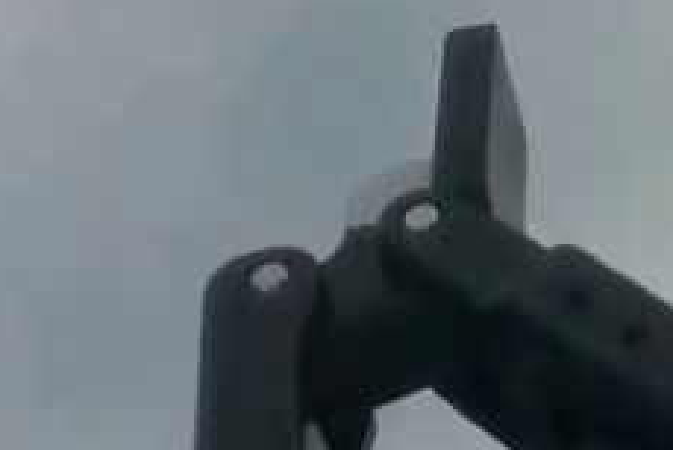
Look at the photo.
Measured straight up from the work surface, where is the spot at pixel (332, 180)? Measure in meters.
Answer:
0.000 meters
